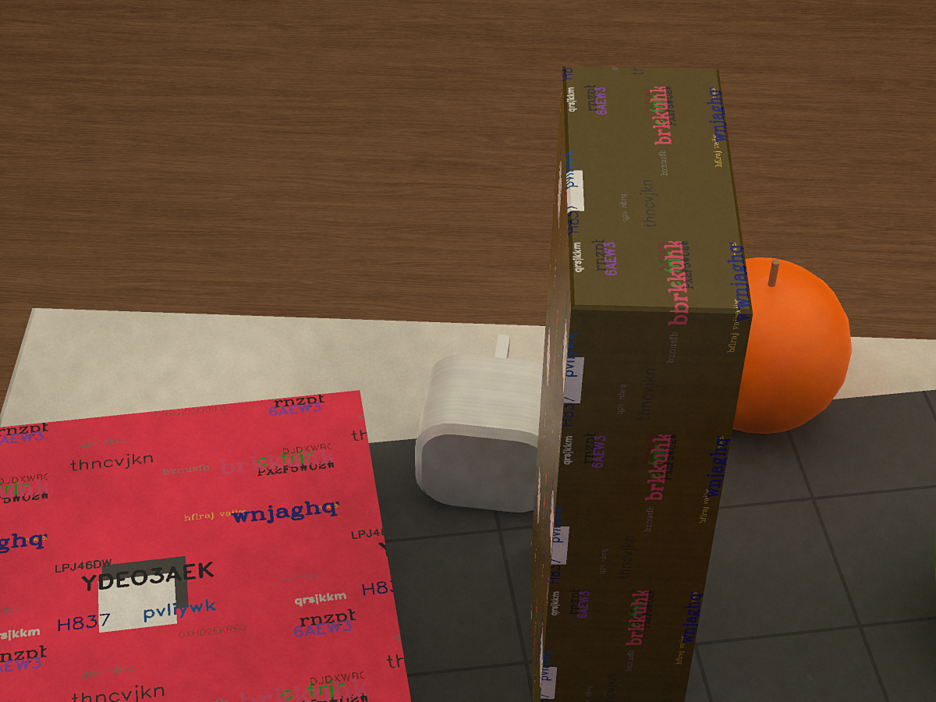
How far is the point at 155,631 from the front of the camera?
52.4 centimetres

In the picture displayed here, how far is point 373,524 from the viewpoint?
0.55 meters

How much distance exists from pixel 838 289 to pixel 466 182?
17.40 inches

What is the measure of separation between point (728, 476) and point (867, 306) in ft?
4.52

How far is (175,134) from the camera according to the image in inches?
84.16

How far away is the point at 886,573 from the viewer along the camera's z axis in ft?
1.91

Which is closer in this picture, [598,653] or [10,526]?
[598,653]

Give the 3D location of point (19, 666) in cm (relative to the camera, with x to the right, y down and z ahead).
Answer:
(-12.9, 9.0, 51.5)

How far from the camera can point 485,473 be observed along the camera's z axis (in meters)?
0.58

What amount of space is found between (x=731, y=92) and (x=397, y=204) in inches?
18.23

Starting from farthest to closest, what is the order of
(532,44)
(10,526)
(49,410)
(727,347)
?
(532,44) → (49,410) → (10,526) → (727,347)

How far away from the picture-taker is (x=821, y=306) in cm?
59.6

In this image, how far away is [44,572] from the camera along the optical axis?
53.9 centimetres

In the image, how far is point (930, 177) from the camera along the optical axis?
2.10 meters

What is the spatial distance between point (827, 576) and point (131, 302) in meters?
1.44

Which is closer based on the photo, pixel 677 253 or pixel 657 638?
pixel 677 253

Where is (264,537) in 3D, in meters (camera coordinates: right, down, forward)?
(-0.062, 0.057, 0.550)
